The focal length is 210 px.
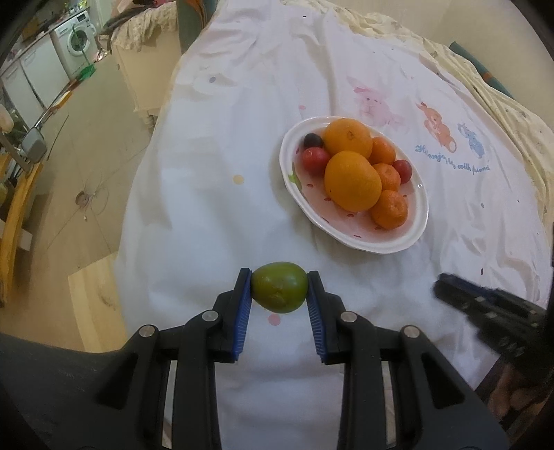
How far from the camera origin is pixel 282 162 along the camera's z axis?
0.21 m

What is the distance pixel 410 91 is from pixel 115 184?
1084 mm

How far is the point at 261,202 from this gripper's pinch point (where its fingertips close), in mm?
83

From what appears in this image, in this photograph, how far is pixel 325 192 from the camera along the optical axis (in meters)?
0.23

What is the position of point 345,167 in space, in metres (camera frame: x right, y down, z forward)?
(0.063, -0.052, 0.190)

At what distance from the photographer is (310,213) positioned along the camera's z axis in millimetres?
191

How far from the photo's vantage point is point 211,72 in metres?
0.25

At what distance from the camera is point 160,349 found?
6.0 centimetres

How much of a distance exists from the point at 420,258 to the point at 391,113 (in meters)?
0.27

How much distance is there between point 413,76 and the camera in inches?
16.43

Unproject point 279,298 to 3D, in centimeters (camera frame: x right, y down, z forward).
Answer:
(0.1, 3.9, 10.5)

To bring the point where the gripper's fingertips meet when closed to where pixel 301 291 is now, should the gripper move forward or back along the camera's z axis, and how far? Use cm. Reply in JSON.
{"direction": "back", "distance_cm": 2.3}

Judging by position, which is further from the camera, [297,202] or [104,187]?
[104,187]

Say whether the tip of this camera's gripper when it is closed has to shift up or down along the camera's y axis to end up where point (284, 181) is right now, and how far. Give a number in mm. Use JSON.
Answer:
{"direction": "up", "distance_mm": 74}

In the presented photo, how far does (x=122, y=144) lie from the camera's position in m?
0.78

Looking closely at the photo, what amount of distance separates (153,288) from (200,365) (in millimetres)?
130

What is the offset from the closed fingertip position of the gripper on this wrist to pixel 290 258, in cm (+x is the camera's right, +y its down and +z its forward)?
(1.1, -0.2, 5.8)

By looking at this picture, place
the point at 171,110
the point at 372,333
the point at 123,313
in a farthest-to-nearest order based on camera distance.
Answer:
the point at 171,110, the point at 123,313, the point at 372,333

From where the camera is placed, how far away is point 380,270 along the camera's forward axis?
0.674 ft

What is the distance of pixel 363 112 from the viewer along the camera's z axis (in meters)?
0.30

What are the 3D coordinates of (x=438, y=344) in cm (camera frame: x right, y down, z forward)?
(17.8, 13.6, 15.9)

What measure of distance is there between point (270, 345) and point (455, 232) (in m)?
0.30

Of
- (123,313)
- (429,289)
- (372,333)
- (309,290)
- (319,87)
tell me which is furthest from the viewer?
(319,87)

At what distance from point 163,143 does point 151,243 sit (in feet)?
0.40

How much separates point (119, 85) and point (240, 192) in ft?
5.41

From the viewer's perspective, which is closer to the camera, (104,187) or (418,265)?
(418,265)
